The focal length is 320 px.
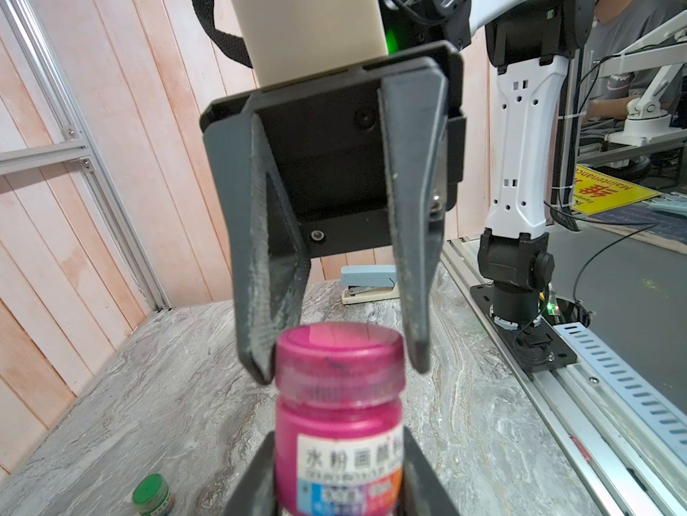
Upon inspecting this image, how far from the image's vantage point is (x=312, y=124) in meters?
0.11

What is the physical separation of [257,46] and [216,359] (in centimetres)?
54.9

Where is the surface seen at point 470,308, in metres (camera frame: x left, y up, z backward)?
(-0.216, -0.081, -0.546)

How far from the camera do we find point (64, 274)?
580mm

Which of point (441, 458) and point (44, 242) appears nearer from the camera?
point (441, 458)

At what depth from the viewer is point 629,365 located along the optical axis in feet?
1.31

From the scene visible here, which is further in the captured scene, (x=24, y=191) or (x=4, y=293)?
(x=24, y=191)

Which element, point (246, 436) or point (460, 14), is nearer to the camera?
point (460, 14)

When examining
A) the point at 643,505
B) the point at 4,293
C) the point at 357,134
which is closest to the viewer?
the point at 357,134

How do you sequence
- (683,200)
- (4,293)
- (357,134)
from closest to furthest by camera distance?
(357,134) < (4,293) < (683,200)

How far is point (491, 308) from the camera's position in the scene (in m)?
0.51

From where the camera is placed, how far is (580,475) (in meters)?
0.31

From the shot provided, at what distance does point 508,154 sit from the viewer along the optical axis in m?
0.40

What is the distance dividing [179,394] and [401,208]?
0.55 meters

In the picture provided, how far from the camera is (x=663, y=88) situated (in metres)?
0.95

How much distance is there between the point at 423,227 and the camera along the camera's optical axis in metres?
0.09

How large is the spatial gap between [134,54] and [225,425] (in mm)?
650

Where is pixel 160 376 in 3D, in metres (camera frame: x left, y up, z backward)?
(0.323, -0.196, -0.554)

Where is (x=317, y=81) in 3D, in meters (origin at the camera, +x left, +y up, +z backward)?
(0.009, 0.058, -0.111)

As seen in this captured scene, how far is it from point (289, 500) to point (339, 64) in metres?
0.12

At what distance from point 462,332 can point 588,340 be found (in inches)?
6.36

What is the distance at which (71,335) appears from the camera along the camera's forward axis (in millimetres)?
573

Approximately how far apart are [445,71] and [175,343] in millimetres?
683
